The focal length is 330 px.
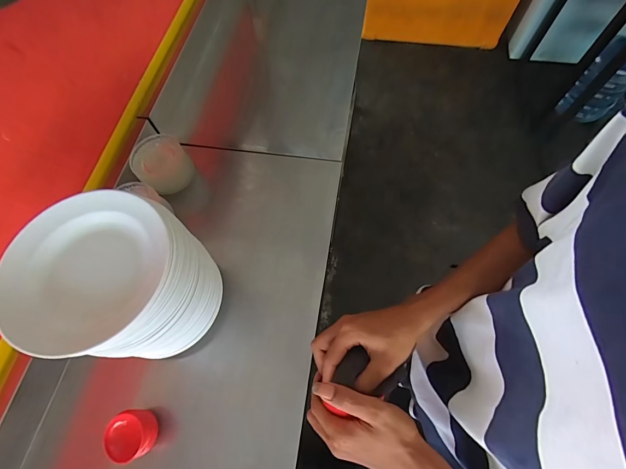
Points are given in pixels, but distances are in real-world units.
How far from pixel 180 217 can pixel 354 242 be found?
1066 mm

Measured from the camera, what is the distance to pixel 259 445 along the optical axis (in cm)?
66.4

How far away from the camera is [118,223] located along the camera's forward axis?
1.518 ft

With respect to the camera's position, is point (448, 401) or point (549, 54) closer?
point (448, 401)

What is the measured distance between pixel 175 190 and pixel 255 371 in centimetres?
45.5

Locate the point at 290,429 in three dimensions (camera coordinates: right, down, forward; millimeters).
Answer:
(-46, 398, 685)

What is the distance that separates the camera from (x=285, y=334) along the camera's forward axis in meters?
0.763

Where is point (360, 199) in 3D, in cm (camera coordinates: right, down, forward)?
(24.5, -18.5, 171.0)

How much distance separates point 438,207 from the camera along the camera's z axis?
5.582ft

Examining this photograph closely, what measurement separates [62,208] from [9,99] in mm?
232

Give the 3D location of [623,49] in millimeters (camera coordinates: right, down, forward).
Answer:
(1356, -809, 1431)

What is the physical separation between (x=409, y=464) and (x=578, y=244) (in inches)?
9.89

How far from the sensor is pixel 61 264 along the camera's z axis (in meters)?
0.435

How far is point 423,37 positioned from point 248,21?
4.565ft

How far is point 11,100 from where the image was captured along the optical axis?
0.510 metres

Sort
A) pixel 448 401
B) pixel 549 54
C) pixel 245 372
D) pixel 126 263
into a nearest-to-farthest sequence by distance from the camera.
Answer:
pixel 448 401 → pixel 126 263 → pixel 245 372 → pixel 549 54

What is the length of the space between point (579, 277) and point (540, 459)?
134 millimetres

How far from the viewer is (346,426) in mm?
341

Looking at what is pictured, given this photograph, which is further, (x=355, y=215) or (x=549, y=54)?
(x=549, y=54)

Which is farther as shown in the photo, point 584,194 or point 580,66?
point 580,66

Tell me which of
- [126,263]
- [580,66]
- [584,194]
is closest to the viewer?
[584,194]

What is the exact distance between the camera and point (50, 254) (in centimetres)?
43.4

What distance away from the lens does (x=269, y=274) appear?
777 millimetres
